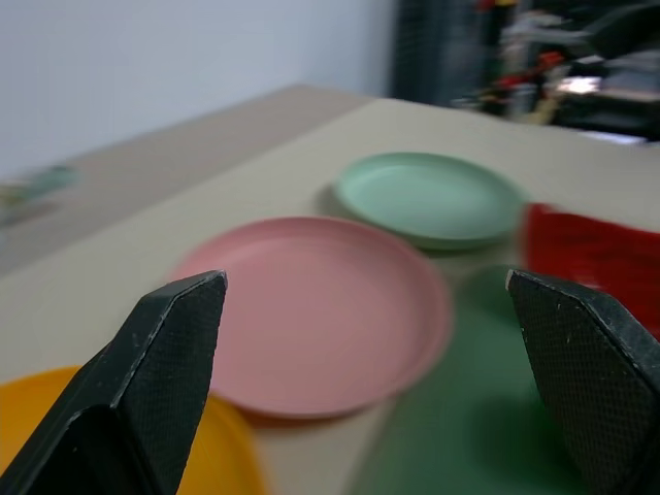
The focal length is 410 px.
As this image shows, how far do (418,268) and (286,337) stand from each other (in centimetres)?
11.5

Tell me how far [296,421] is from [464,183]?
34.8 centimetres

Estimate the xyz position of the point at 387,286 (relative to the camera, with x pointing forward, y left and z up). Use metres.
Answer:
(0.311, -0.044, -0.028)

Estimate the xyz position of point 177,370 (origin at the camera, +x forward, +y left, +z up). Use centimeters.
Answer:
(7.2, 2.7, -2.2)

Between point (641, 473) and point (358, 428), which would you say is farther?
point (358, 428)

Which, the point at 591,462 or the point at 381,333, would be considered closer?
the point at 591,462

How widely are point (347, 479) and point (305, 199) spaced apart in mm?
294

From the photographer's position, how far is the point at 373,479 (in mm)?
193

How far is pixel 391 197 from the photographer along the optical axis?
1.432 feet

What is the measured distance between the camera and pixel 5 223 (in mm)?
404

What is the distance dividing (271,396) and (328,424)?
3.5 centimetres

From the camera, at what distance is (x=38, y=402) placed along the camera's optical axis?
223 millimetres

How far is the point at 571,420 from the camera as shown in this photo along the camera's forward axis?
0.075 meters

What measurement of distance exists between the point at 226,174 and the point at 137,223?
13.3 cm

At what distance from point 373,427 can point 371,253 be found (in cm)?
16.0

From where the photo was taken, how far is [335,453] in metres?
0.204

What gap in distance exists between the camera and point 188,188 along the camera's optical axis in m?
0.466

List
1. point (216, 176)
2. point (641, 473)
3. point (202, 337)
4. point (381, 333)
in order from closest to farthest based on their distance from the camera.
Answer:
point (641, 473) < point (202, 337) < point (381, 333) < point (216, 176)

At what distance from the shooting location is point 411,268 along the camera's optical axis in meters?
0.316

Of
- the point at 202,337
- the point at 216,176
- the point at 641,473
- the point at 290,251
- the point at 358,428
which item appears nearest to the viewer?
the point at 641,473

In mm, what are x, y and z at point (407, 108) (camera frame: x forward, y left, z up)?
(758, -145, 263)

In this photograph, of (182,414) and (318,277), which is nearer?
(182,414)

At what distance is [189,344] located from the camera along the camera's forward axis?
0.078 metres
